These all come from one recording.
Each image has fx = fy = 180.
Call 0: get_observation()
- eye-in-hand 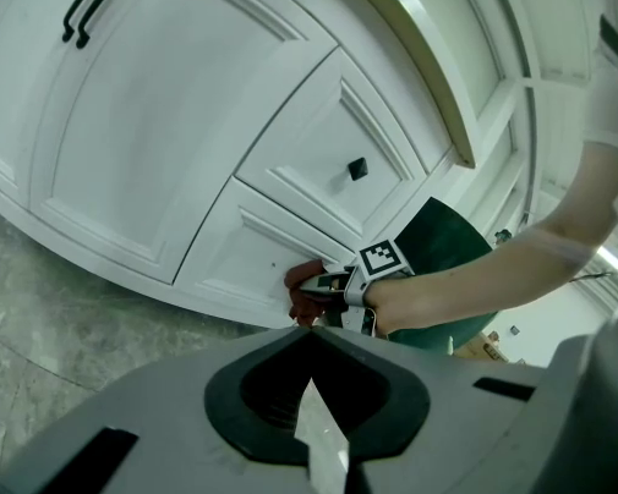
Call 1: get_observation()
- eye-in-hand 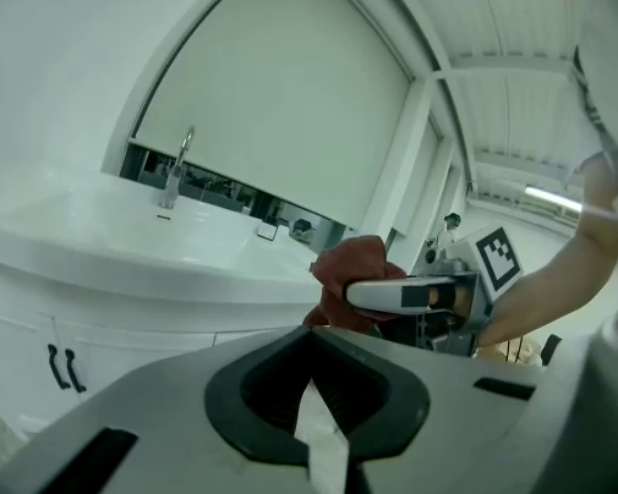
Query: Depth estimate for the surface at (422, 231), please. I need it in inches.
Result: I'd estimate 78.9 inches.
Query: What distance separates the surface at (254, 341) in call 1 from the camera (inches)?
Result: Looks like 3.4 inches.
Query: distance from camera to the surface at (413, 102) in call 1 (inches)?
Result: 48.9 inches, roughly.
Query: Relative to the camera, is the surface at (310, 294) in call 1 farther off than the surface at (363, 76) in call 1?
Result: No
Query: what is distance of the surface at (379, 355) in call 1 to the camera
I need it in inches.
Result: That's 2.9 inches.
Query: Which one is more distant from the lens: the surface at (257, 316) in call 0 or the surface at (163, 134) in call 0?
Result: The surface at (257, 316) in call 0 is deeper.
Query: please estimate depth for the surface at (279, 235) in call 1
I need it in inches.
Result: It's roughly 31.1 inches from the lens.
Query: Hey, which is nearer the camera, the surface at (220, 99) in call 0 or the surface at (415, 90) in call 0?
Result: That's the surface at (220, 99) in call 0.
